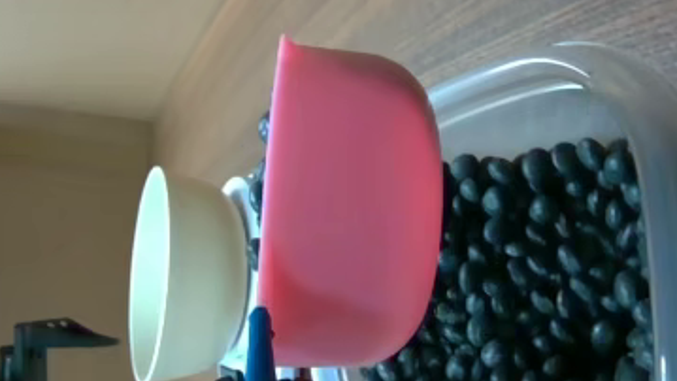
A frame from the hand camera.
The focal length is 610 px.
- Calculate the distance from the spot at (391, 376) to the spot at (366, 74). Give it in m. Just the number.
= 0.125
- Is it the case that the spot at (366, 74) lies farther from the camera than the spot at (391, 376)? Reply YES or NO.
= NO.
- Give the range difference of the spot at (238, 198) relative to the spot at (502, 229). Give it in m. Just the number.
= 0.279
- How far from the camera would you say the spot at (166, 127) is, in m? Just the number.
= 1.048
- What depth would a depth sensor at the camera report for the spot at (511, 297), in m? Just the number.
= 0.192
